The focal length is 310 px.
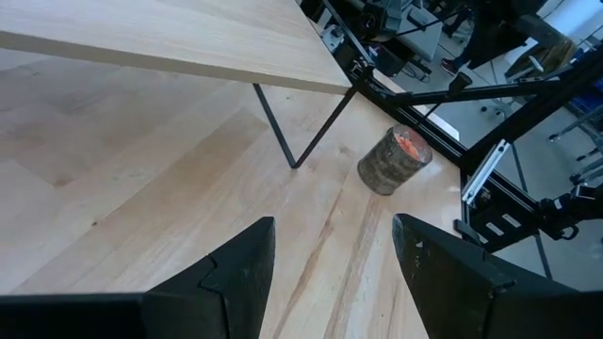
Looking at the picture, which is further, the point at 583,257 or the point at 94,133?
the point at 583,257

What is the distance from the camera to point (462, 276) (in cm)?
6.6

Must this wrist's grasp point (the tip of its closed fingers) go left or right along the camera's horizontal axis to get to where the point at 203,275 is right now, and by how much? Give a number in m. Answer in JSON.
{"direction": "left", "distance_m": 0.031}

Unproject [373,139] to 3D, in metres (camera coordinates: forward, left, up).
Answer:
(0.585, -0.133, 0.063)

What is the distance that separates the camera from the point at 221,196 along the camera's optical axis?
34.6 centimetres

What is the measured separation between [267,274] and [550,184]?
4339mm

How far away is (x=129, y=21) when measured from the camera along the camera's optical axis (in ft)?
0.733

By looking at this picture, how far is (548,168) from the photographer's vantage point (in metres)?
3.718

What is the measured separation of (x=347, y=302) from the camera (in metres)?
0.340

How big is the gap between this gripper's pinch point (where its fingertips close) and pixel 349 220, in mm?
319

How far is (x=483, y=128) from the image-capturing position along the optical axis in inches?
133.67

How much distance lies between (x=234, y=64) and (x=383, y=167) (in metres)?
0.283

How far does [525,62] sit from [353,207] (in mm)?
4858

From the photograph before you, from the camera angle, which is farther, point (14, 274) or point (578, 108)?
point (578, 108)

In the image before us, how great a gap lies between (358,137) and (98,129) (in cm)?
40.0

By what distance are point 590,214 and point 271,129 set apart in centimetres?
73.2

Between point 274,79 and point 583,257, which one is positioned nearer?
point 274,79

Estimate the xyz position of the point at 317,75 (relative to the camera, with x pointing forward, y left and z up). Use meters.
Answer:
(0.312, -0.014, 0.099)

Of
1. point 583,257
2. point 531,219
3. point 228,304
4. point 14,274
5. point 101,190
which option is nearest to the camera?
point 228,304

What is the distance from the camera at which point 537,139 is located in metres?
4.223

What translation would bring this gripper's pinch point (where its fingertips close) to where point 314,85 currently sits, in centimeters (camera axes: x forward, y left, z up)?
(19.6, 0.0, 10.7)

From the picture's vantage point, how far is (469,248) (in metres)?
0.076

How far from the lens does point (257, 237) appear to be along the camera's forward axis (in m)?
0.085

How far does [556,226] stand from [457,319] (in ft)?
2.827

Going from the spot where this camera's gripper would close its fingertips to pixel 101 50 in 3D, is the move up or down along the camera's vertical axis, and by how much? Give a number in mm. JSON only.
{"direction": "up", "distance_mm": 99}

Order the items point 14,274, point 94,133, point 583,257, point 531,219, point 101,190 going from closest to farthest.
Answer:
point 14,274, point 101,190, point 94,133, point 531,219, point 583,257

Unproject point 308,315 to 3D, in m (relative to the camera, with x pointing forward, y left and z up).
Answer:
(0.309, -0.005, -0.146)
